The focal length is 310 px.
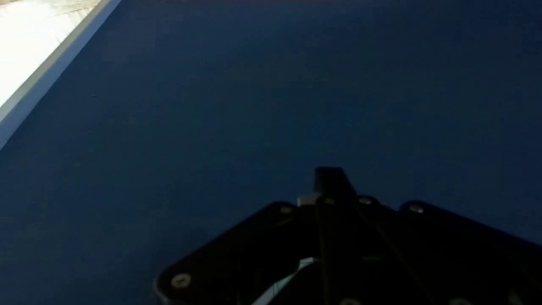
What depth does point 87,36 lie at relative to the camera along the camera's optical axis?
62.6 centimetres

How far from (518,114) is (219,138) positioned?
0.877 feet

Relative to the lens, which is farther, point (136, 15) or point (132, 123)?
point (136, 15)

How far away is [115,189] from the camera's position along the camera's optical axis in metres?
0.299

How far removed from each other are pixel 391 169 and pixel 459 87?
124 millimetres

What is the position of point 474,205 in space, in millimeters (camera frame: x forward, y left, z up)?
(215, -139, -36)

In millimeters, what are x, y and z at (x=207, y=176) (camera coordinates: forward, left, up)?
(283, 59, -21)

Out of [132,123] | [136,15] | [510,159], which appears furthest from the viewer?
[136,15]

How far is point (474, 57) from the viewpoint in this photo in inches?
12.79

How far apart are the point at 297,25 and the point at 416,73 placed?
0.670 feet

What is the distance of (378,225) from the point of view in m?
0.105

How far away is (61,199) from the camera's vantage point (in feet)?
1.004

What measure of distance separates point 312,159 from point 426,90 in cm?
13.7

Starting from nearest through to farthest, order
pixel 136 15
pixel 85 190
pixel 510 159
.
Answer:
pixel 510 159 < pixel 85 190 < pixel 136 15

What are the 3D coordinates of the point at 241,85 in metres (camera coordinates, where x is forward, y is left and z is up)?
(0.375, 0.037, 0.083)

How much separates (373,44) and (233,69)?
0.177m

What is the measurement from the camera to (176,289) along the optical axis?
0.269ft

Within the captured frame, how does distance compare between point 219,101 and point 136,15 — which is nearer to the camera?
point 219,101

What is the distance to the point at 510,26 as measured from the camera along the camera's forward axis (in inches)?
13.78

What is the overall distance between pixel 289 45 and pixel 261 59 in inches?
1.77

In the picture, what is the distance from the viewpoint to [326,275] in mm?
79

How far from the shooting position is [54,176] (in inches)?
13.09

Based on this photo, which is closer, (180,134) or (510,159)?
(510,159)
